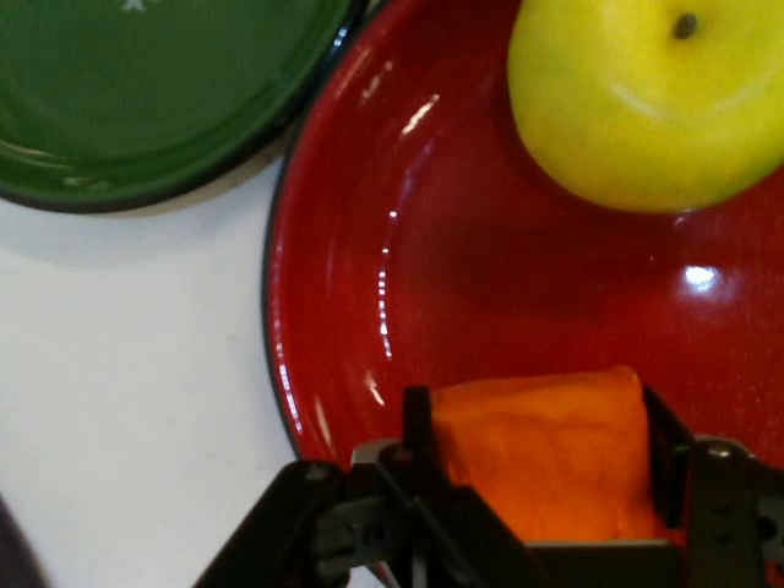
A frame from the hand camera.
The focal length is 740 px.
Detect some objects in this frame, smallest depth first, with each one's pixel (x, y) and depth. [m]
yellow apple: [641, 105]; 0.183 m
red plate: [414, 237]; 0.261 m
green plate: [105, 104]; 0.290 m

